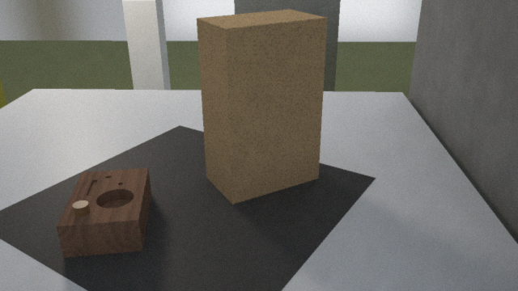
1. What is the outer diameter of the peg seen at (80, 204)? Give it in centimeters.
1.7 cm
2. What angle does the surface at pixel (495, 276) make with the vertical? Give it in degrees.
90°
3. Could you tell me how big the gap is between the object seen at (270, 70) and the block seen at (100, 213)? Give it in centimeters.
8.6 cm
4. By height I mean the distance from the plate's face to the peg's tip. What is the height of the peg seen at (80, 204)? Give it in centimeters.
1.2 cm
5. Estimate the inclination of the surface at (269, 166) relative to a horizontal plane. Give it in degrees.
90°
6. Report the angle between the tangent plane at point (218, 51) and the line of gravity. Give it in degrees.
0°
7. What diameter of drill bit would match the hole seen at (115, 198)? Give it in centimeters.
4.4 cm
